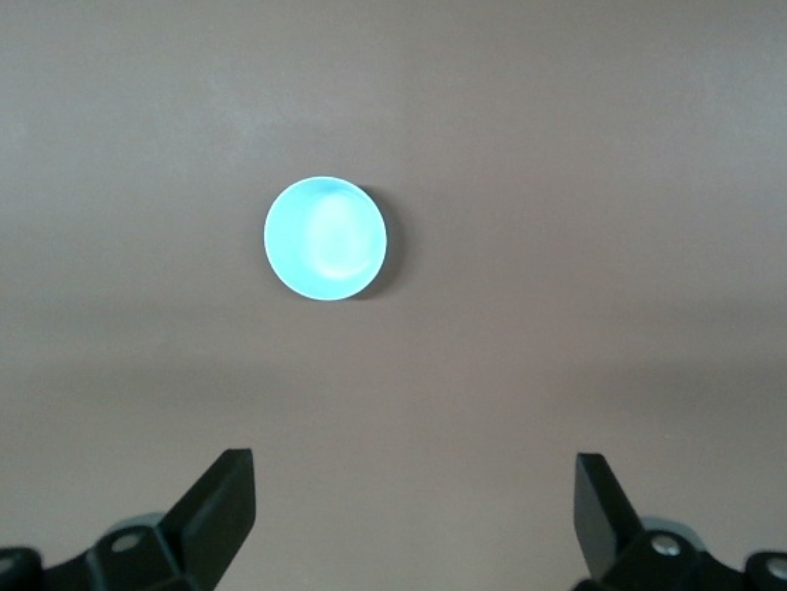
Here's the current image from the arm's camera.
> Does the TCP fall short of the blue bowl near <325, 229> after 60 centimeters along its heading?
no
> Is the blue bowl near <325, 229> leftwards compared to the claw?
yes
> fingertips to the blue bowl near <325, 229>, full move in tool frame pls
left: 11.9 centimeters, up: 5.1 centimeters, forward: 40.8 centimeters
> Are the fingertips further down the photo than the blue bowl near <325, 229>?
yes
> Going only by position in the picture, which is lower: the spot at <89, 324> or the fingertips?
the fingertips
